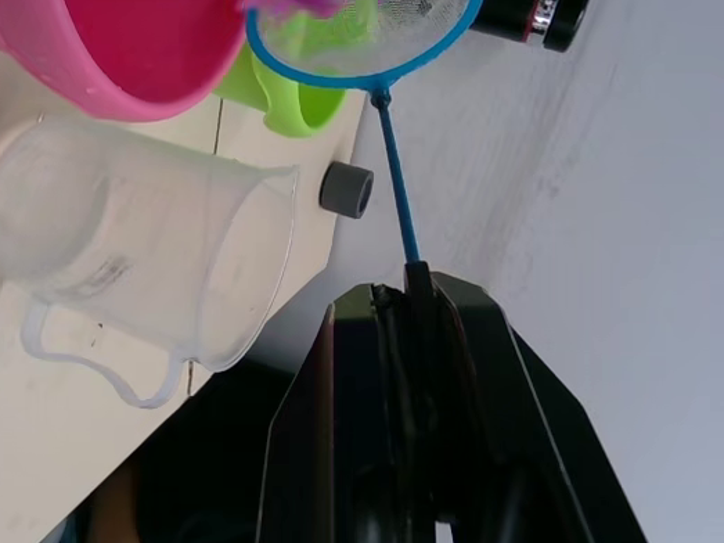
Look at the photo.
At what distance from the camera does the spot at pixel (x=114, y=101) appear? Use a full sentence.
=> Seen from the camera, the spot at pixel (x=114, y=101) lies at a depth of 6.2 inches.
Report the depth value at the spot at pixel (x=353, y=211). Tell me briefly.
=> The spot at pixel (x=353, y=211) sits 28.2 inches from the camera.
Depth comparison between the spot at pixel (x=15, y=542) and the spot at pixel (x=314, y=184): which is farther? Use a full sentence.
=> Ranking the spot at pixel (x=15, y=542) and the spot at pixel (x=314, y=184) by depth, the farther comes out as the spot at pixel (x=314, y=184).
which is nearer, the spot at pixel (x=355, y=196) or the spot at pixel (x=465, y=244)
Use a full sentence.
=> Checking the spot at pixel (x=355, y=196) against the spot at pixel (x=465, y=244), the one with less depth is the spot at pixel (x=355, y=196).
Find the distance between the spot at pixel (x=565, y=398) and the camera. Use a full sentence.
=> The spot at pixel (x=565, y=398) appears at a camera distance of 2.6 inches.
